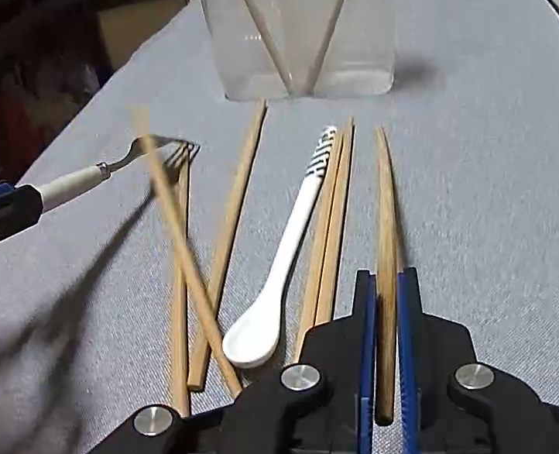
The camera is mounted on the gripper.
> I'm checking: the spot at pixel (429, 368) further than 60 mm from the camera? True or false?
true
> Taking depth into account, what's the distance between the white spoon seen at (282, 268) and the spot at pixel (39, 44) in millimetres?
835 mm
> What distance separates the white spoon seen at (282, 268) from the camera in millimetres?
226 mm
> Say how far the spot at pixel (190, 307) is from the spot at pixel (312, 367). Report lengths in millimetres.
152 mm
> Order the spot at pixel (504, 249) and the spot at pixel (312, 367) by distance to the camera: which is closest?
the spot at pixel (312, 367)
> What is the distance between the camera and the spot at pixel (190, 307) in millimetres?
228 mm
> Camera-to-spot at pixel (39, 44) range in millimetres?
802 mm
